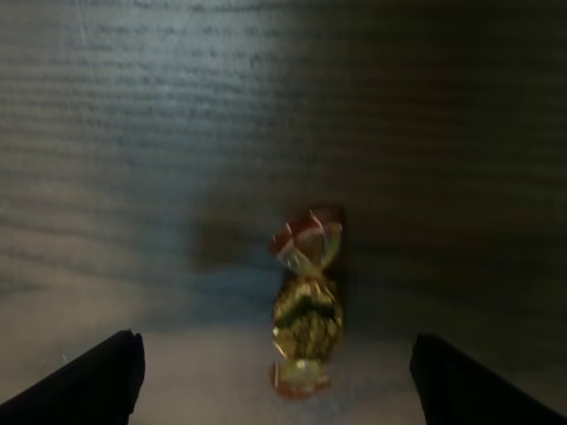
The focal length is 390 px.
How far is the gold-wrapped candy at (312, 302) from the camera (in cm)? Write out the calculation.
True size ~ 1.8 cm
Opposite edges: (274, 302), (339, 303)
Size in the image = sqrt((339 - 274)**2 + (303 - 302)**2) = 65 px
Depth = focal length * true size / size in the image = 390 * 1.8 / 65 = 10.8 cm
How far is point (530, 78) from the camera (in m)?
0.09
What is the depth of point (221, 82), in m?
0.10
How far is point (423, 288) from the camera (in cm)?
11.3
